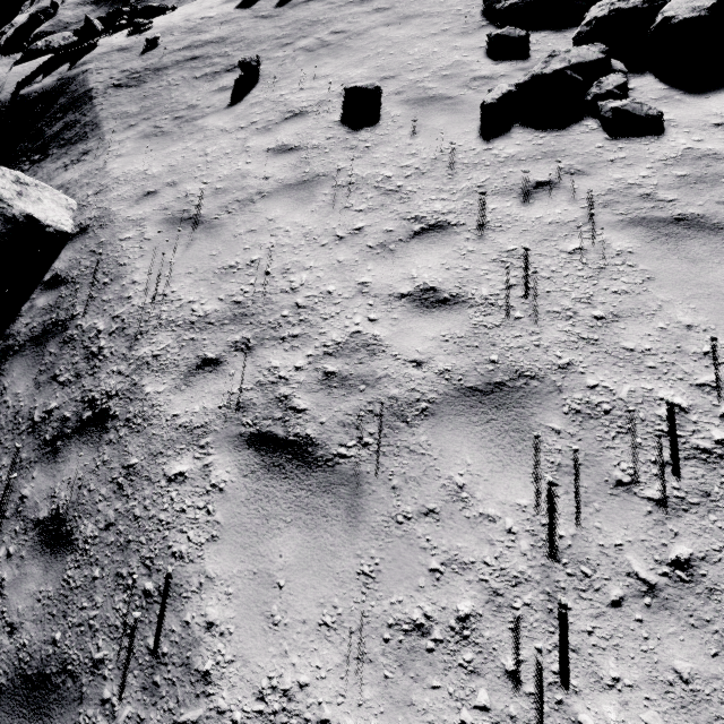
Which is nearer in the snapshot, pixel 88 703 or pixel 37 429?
pixel 88 703

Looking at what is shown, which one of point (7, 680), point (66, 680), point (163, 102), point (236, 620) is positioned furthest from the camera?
point (163, 102)

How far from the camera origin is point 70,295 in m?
5.22

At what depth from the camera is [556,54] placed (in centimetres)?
504

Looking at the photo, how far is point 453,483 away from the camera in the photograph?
265 centimetres

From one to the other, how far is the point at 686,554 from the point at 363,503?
6.68ft

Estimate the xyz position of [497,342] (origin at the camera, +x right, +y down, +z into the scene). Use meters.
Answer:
(1.19, -0.17, 3.18)

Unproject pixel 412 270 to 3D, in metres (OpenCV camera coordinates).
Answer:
(0.54, -0.97, 3.86)

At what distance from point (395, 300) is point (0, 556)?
4600mm

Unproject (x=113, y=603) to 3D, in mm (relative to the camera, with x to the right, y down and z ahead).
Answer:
(-1910, 1858, 2785)

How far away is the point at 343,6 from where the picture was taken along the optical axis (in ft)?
30.6

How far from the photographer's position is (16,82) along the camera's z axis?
14.7m

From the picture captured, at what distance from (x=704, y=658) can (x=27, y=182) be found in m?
9.95

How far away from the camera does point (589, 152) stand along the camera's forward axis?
4.32 m

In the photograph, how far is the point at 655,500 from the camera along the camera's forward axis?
239 centimetres

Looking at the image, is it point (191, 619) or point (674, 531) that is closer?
point (674, 531)

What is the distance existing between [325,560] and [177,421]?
190 centimetres

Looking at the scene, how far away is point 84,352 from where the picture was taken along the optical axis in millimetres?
4434

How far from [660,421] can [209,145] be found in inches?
302

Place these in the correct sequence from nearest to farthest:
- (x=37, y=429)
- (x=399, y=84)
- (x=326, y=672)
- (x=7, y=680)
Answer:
(x=326, y=672) < (x=7, y=680) < (x=37, y=429) < (x=399, y=84)

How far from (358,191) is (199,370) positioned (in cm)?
309

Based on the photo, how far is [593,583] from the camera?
2.23 metres

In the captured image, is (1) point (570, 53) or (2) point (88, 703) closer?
(2) point (88, 703)
